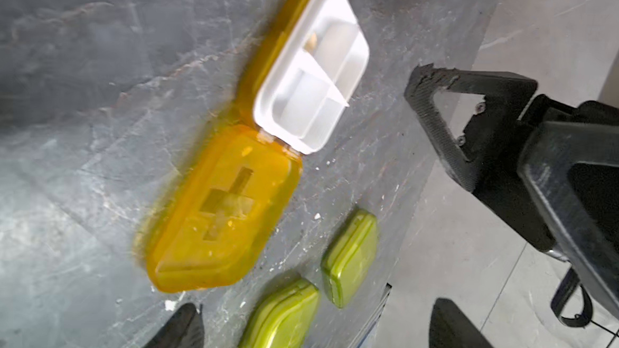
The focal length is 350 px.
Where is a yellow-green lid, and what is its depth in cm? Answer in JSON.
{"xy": [347, 262], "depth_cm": 31.3}
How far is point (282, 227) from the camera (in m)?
0.23
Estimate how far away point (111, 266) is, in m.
0.13
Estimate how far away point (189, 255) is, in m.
0.15
